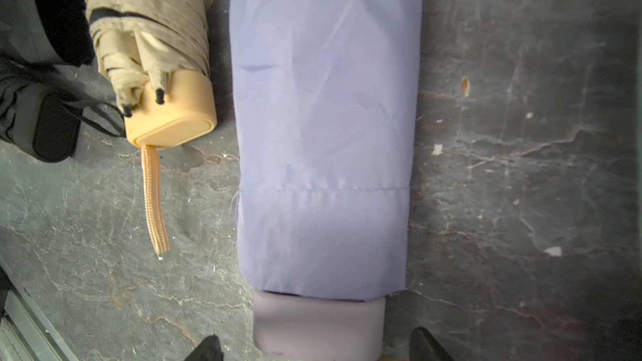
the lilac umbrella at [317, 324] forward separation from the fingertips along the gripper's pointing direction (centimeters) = 0.9
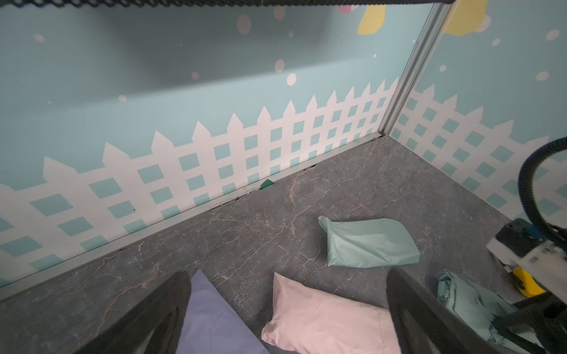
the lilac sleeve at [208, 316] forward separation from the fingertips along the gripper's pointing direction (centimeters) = 8.5
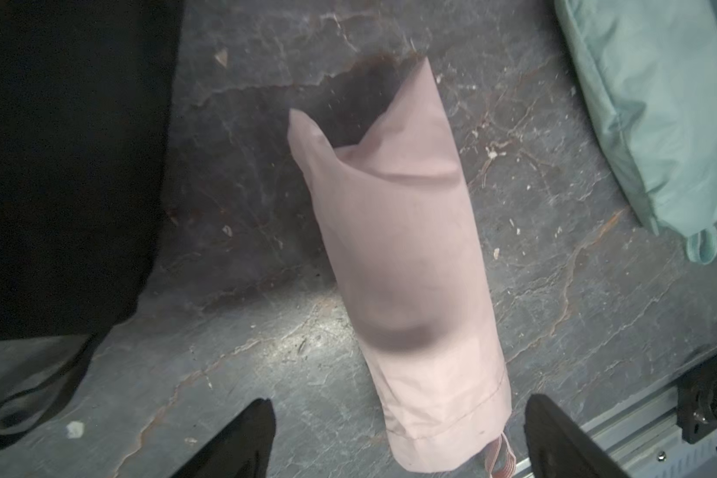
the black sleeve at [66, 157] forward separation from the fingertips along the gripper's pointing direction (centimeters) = 2.7
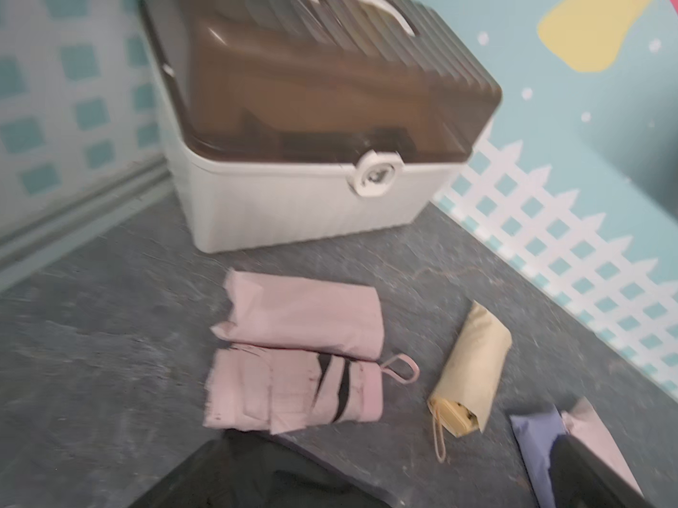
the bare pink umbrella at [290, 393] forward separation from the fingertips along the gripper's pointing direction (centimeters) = 13.5
